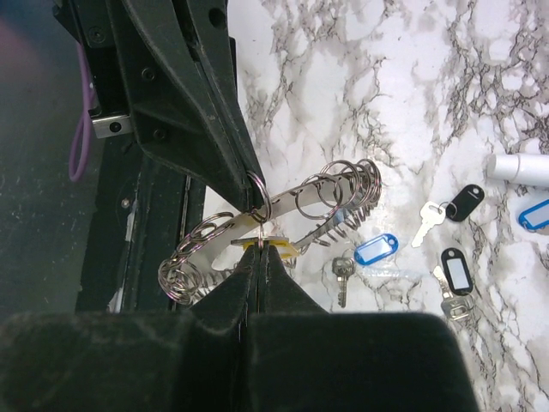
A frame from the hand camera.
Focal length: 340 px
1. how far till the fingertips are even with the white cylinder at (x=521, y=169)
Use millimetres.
approximately 157 millimetres
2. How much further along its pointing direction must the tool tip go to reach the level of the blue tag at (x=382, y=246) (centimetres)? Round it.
approximately 12 centimetres
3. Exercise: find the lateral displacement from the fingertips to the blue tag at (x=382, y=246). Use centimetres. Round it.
right 12 centimetres
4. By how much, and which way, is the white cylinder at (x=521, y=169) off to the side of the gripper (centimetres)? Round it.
right 25 centimetres
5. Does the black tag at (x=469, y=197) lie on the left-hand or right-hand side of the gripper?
right
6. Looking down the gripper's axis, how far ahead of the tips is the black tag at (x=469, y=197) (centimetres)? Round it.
approximately 15 centimetres
